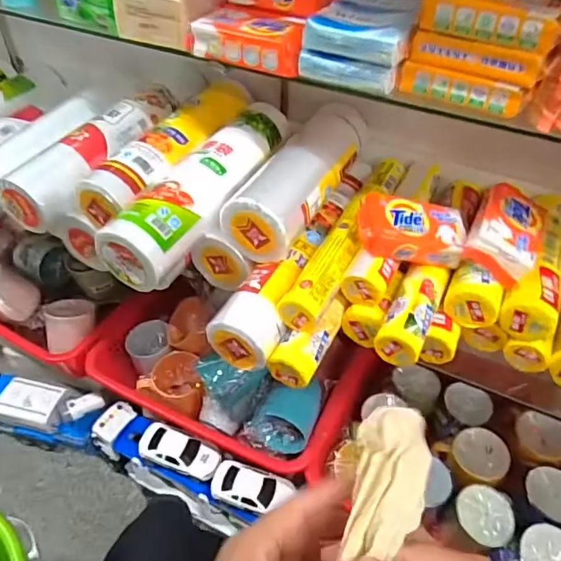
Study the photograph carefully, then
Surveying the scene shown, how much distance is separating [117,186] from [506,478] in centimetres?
68.6

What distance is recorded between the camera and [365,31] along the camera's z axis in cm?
45.1

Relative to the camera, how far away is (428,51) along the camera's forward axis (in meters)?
0.455

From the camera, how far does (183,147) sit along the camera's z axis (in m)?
0.640

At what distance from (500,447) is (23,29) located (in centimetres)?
112.5

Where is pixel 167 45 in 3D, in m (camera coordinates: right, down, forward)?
(-0.124, -0.260, 0.558)

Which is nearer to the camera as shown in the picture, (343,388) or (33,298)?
(343,388)

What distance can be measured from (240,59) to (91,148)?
0.240 metres

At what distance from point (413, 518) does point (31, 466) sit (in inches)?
36.22

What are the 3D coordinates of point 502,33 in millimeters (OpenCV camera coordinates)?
(180, -201, 409)

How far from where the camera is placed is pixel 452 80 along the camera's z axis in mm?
459

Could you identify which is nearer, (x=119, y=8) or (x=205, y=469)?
(x=119, y=8)

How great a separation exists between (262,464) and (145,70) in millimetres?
661

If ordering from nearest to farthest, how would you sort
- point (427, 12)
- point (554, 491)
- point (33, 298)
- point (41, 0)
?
point (427, 12) < point (41, 0) < point (554, 491) < point (33, 298)

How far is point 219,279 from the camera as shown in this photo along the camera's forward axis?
0.645m

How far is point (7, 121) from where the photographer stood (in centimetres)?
81.8

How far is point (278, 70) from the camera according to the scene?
0.511 meters

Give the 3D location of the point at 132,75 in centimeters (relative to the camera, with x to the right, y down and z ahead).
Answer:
(-24.2, -33.6, 82.6)

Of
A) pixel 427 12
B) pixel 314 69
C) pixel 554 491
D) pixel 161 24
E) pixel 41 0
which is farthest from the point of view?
pixel 554 491

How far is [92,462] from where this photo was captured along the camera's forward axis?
993mm

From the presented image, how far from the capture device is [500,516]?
71.6 cm

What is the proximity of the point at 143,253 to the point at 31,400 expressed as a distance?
63.6 cm

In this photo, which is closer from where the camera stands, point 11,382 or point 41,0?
point 41,0
